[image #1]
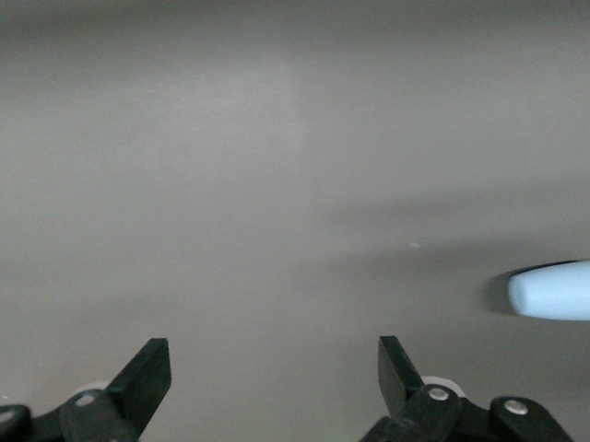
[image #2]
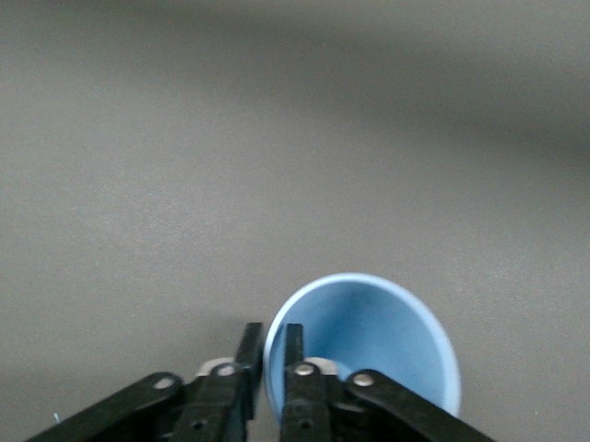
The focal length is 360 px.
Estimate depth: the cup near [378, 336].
7.6 inches
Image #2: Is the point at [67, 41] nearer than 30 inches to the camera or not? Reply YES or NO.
YES
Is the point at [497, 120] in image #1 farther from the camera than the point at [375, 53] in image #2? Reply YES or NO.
YES
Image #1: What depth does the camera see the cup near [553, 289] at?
18.0 inches
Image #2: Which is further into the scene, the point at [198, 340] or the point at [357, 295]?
The point at [198, 340]
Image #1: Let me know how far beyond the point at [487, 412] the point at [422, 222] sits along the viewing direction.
15.4 inches
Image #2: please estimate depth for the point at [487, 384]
10.2 inches
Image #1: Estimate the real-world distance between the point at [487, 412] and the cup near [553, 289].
17.6 inches
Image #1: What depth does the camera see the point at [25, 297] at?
22.3 inches
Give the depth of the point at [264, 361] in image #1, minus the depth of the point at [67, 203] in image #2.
10.8 inches
